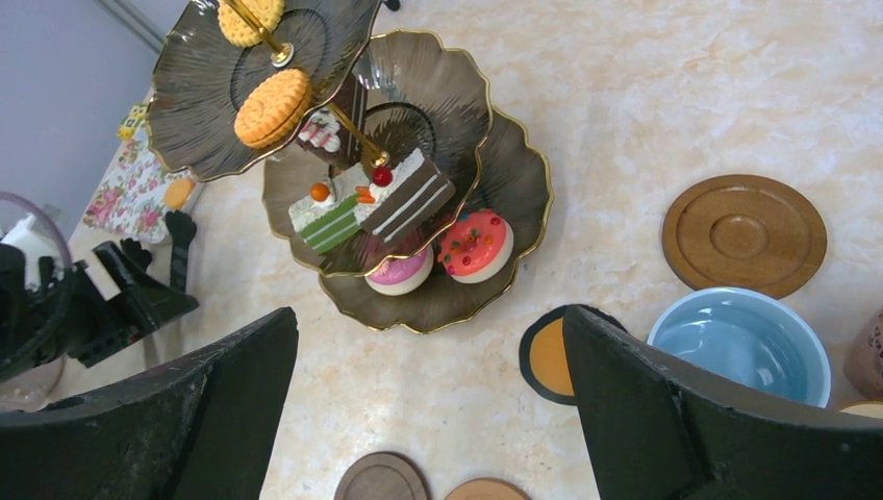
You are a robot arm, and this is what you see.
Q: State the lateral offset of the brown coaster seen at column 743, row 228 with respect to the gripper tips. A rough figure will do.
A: 10 inches to the right
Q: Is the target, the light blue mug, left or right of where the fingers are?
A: right
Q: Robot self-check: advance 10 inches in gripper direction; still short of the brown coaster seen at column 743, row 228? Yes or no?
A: no
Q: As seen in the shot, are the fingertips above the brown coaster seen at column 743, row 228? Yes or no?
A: no
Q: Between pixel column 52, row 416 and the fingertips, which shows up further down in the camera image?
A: pixel column 52, row 416
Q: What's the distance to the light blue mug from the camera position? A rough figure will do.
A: 13 inches
